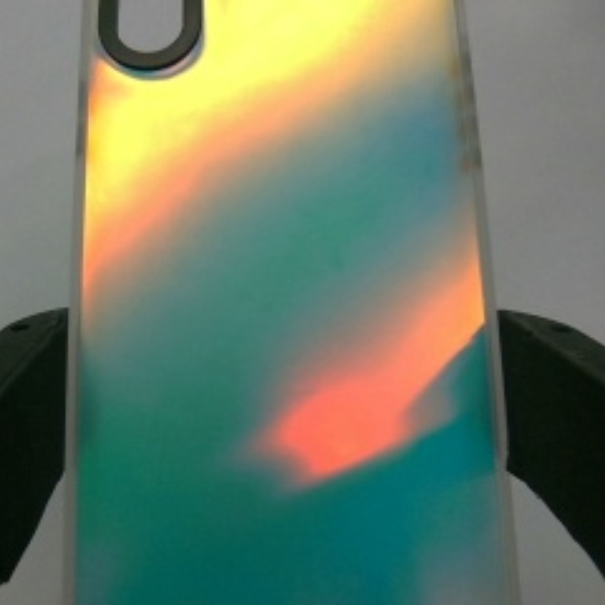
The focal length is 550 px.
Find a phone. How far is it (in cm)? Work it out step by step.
Position in the image: (286, 477)
Edges: (76, 302), (490, 302)
Span in pixels = 490 - 76 = 414 px
Physical span ~ 6.4 cm
Distance = focal length * physical span / span in pixels = 550 * 6.4 / 414 = 8.5 cm
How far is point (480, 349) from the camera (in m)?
0.084
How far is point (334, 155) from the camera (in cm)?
8.7
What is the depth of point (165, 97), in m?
0.088
